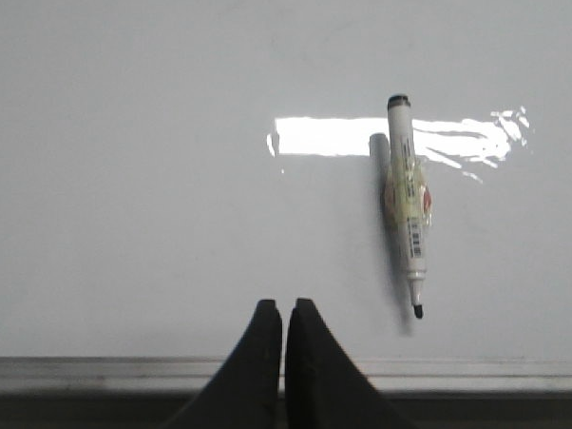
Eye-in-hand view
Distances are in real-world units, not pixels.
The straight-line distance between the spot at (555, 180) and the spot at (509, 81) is 81 millimeters.
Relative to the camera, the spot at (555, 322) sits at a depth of 300 millimeters.
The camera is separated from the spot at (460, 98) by 343 millimeters.
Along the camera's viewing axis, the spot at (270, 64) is 336 millimeters out.
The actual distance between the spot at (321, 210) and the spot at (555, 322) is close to 162 millimeters.
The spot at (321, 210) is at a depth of 307 millimeters.
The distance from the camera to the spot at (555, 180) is 331 millimeters.
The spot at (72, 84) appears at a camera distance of 316 millimeters.
